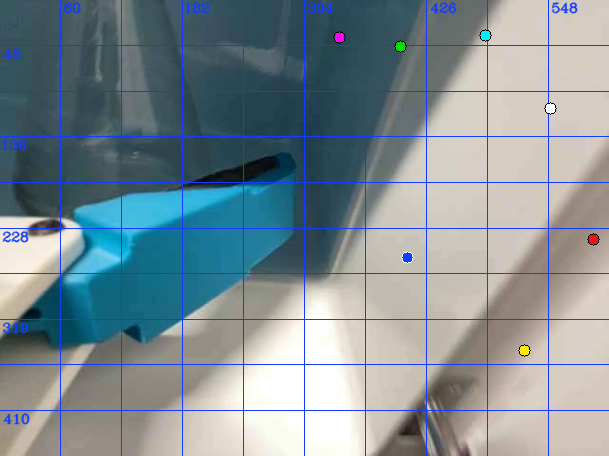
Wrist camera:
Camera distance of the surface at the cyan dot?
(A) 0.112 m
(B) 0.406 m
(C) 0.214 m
A
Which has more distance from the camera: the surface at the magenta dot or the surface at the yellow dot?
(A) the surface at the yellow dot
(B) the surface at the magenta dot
B
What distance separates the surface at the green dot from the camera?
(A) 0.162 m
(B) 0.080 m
A
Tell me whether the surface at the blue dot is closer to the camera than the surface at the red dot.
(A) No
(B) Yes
A
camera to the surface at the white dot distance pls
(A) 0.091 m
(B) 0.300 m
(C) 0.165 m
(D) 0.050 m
A
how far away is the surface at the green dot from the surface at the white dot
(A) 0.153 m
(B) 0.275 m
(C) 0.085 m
C
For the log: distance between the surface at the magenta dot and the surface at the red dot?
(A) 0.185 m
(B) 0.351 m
A
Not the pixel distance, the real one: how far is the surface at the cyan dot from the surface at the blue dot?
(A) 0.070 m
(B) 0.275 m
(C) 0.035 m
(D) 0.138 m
A
